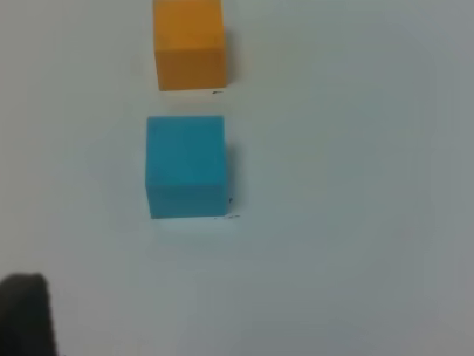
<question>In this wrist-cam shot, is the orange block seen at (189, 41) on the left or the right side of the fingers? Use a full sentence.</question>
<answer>Relative to the end effector, the orange block seen at (189, 41) falls on the left.</answer>
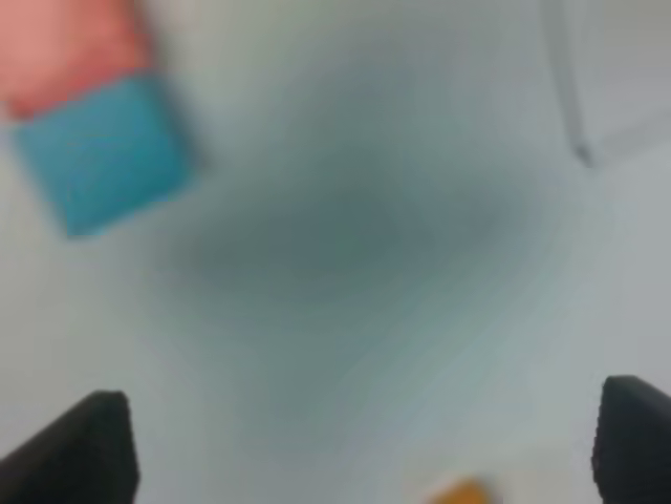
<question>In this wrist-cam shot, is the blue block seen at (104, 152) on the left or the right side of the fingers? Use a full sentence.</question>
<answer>Relative to the end effector, the blue block seen at (104, 152) falls on the left.</answer>
